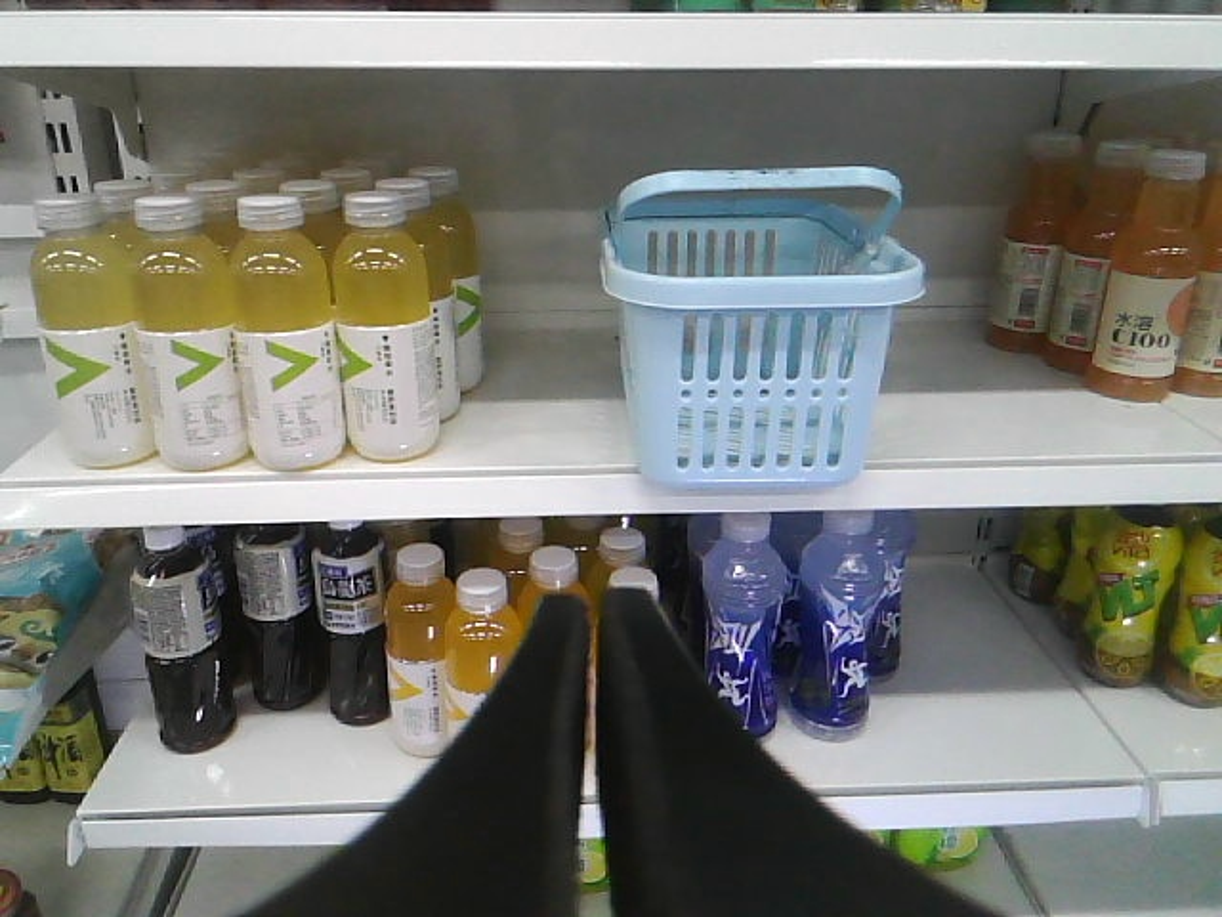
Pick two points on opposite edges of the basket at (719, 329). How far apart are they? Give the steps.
Actual span ≈ 16.6 cm
Opposite edges: (621, 332), (890, 326)
Span in the image = √((890 - 621)² + (332 - 326)²) = 269 px
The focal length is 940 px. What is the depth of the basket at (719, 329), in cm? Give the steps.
Depth = focal length · actual span / span in the image = 940 · 16.6 / 269 = 58.0 cm
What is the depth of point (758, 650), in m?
0.798
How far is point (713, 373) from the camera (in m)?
0.593
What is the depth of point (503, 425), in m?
0.740
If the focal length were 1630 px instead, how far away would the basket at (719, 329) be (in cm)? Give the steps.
Depth = focal length · actual span / span in the image = 1630 · 16.6 / 269 = 100.6 cm
